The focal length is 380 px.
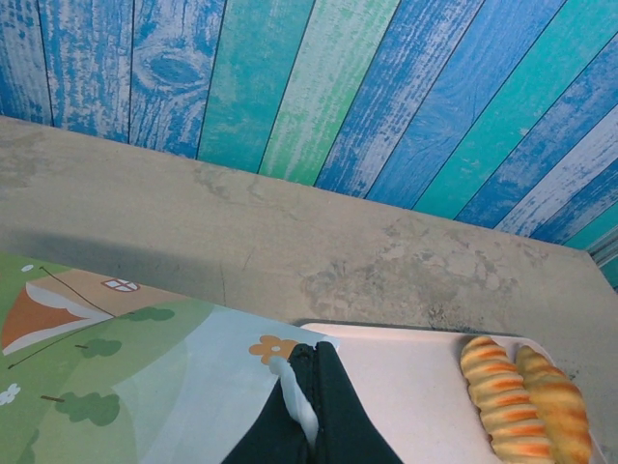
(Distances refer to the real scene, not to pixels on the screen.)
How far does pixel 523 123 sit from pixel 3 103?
2.379ft

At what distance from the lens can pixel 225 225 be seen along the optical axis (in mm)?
482

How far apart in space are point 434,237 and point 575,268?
1.071 ft

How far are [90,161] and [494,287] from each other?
0.61 meters

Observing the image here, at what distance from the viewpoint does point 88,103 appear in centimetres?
48.9

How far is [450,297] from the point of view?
54.3 centimetres

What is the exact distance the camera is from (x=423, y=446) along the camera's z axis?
0.38 m

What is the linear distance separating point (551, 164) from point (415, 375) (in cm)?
44.9

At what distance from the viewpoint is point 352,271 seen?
50.9cm

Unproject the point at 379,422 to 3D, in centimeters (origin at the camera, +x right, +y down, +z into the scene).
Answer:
(7.1, 19.4, 38.3)

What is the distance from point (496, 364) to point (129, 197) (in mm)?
478

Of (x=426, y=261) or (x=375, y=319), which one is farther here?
(x=426, y=261)

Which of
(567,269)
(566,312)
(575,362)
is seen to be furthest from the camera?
(567,269)

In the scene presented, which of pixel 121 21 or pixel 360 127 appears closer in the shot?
pixel 121 21

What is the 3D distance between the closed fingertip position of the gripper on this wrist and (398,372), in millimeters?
370

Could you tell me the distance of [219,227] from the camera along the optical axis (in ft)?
1.56

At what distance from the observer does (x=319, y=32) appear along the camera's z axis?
45.3 centimetres

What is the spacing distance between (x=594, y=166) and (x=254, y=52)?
597 millimetres

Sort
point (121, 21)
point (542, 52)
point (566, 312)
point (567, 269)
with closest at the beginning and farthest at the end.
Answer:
1. point (121, 21)
2. point (542, 52)
3. point (566, 312)
4. point (567, 269)

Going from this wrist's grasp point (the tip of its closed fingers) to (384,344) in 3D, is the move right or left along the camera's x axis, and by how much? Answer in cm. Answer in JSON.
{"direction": "right", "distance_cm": 8.7}

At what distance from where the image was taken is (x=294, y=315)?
1.418 feet

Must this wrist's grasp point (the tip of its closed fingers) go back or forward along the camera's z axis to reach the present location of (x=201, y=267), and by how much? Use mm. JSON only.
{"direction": "forward", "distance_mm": 334}

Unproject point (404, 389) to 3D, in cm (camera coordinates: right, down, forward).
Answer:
(10.4, 17.4, 41.8)

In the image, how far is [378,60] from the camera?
484mm

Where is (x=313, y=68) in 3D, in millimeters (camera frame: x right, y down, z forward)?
(3, -212, 484)

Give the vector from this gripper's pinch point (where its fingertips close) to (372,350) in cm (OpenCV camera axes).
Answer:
(7.0, 10.3, 34.0)
